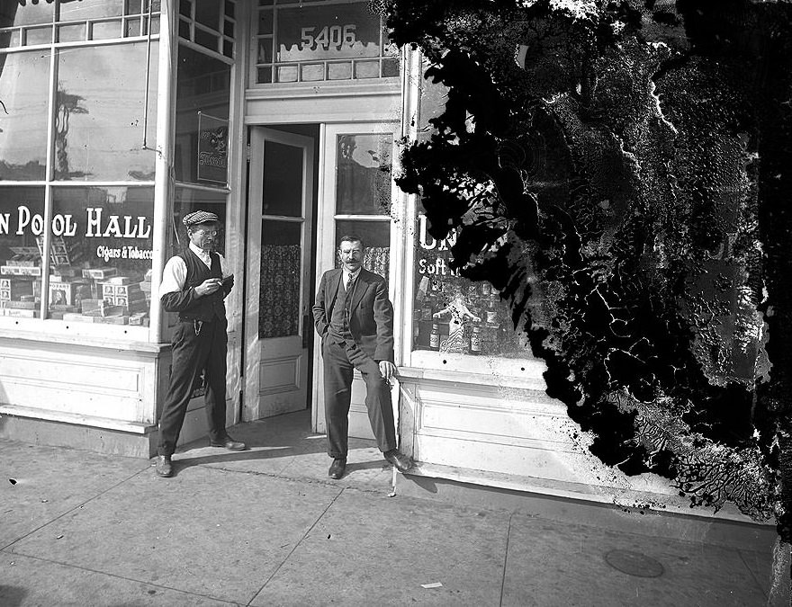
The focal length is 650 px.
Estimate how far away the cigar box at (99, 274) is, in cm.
527.7
